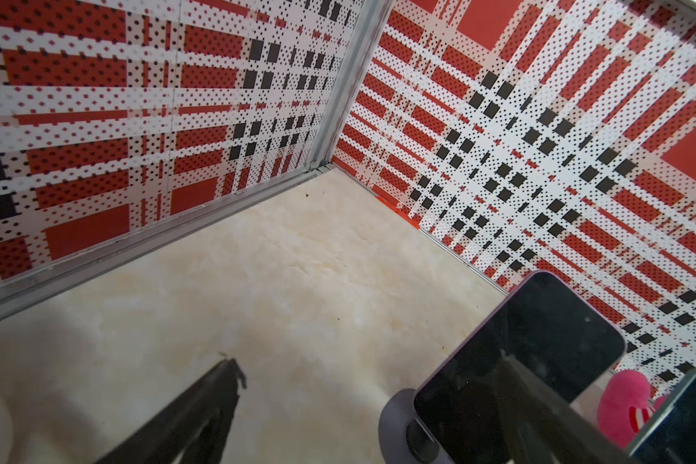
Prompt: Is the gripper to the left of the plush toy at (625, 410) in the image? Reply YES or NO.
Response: YES.

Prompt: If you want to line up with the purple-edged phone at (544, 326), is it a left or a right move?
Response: Right.

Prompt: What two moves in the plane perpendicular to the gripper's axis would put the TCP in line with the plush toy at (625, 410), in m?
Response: 0.33 m to the right; 0.27 m down.

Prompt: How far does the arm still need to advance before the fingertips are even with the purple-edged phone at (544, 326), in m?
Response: Approximately 0.08 m.

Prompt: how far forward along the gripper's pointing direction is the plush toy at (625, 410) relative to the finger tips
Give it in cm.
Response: Approximately 14 cm.

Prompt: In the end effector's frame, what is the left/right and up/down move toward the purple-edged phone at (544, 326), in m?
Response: 0.13 m to the right; 0.06 m down.

